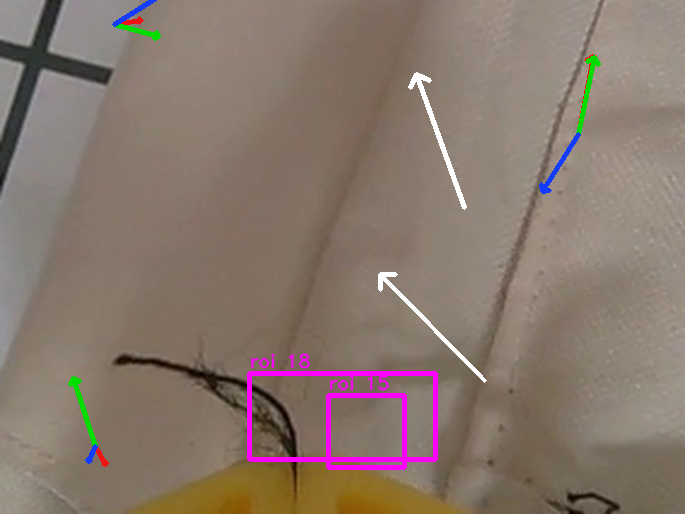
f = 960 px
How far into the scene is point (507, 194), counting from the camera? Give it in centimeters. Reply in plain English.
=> 14.6 cm from the camera.
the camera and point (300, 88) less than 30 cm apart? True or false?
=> True.
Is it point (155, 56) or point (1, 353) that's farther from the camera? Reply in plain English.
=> The farther one is point (1, 353).
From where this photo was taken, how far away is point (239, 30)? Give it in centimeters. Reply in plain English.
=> About 15.8 cm from the camera.
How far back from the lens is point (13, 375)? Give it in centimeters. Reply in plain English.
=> Close to 16.1 cm.
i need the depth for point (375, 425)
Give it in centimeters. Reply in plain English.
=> Its depth is about 14.5 cm.
